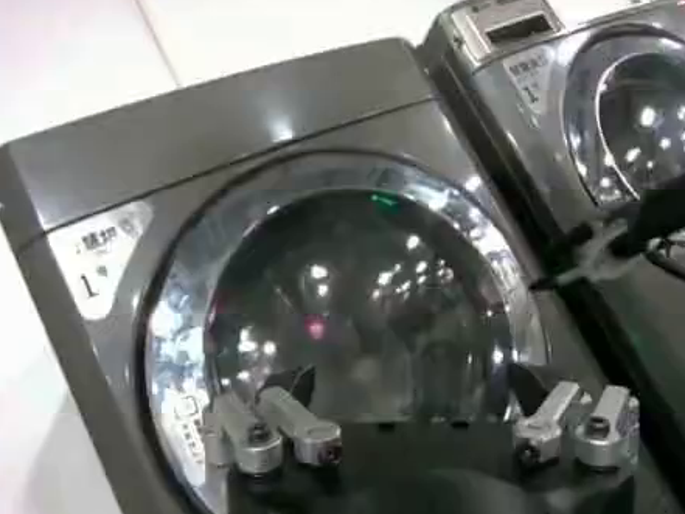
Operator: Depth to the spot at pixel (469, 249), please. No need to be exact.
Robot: around 75 cm
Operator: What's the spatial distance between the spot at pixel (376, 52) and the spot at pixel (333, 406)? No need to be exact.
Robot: around 62 cm
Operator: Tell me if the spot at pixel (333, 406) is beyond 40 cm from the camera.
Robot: yes
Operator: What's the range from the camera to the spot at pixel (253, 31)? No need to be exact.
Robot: around 189 cm
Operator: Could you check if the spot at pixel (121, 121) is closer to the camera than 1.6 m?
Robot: yes
